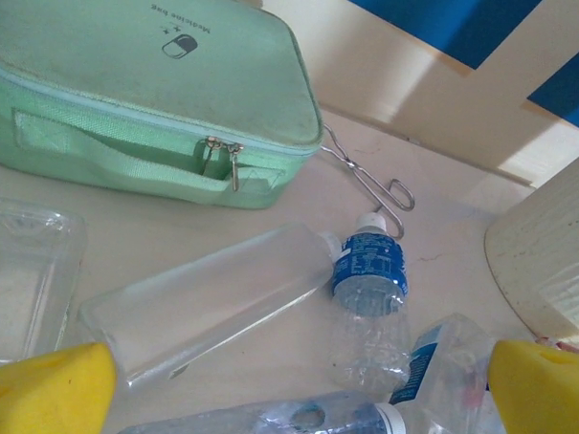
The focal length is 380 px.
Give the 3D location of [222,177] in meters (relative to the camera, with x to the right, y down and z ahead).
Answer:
(-0.052, -0.031, 0.293)

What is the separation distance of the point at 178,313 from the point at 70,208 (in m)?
0.13

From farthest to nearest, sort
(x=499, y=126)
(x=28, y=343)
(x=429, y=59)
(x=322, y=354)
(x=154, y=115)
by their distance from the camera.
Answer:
(x=499, y=126) → (x=429, y=59) → (x=322, y=354) → (x=154, y=115) → (x=28, y=343)

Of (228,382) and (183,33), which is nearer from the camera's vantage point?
(228,382)

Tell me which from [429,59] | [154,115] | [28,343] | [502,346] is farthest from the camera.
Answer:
[429,59]

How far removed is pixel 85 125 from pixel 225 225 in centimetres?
13.6

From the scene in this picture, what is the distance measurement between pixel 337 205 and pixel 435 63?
0.946 feet

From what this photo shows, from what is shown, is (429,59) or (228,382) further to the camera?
(429,59)

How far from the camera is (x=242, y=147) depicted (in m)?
0.28

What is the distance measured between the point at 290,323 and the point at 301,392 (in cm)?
5.3

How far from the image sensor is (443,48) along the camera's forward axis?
0.52 metres

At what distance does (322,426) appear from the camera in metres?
0.23

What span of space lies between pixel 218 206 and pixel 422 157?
0.38 meters

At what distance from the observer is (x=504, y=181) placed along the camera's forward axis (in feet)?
2.28

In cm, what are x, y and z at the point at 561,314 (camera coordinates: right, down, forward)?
(31.5, 11.3, 42.7)

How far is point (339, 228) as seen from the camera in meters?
0.40

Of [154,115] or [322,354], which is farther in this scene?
[322,354]

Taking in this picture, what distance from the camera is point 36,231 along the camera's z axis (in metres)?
0.20

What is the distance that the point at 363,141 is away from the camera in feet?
1.75

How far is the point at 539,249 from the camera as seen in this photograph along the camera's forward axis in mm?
442

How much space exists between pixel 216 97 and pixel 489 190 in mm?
532

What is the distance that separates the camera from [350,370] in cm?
26.5

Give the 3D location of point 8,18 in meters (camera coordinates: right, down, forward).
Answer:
(-0.174, -0.123, 0.234)
